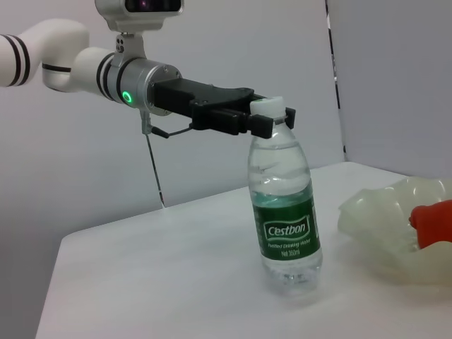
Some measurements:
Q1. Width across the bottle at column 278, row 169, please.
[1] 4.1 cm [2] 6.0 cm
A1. 2

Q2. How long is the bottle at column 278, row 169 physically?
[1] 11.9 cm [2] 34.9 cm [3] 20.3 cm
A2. 3

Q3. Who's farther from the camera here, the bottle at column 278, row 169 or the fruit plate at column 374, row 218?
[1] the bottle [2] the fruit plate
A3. 2

